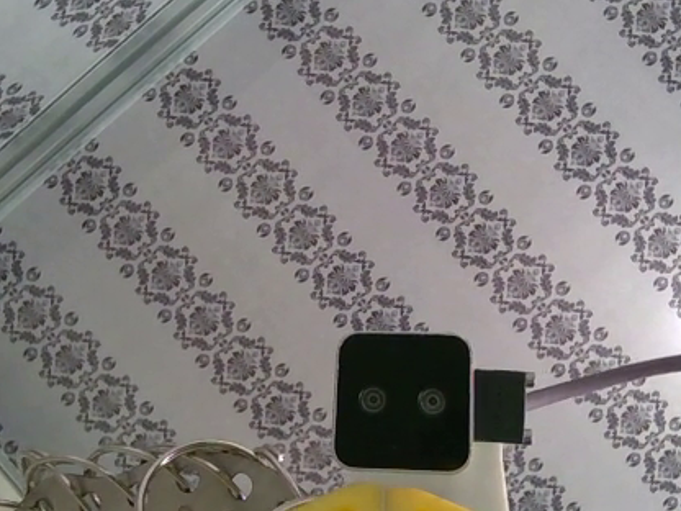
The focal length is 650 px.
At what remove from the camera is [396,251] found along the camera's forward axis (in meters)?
0.646

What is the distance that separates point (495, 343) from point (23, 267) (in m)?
0.488

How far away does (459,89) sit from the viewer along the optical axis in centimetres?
64.4

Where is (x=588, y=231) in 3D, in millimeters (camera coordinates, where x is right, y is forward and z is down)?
(247, 630, -24)

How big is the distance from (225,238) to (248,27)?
0.214 m

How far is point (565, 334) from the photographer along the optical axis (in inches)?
24.81

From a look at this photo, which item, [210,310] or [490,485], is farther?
[210,310]

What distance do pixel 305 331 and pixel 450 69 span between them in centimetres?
30.0

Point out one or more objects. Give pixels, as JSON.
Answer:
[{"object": "keyring", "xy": [146, 510]}]

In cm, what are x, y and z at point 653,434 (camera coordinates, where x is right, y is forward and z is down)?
(31.6, 62.3, 18.1)

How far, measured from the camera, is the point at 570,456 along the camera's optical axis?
62.9cm

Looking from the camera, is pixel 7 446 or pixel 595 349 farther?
pixel 7 446

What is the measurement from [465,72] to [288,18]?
185mm

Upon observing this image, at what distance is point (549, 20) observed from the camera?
63.7cm

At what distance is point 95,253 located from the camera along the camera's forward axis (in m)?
0.672

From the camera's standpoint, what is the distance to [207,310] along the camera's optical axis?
0.662m

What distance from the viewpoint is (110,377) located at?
2.194 feet

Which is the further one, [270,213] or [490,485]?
[270,213]
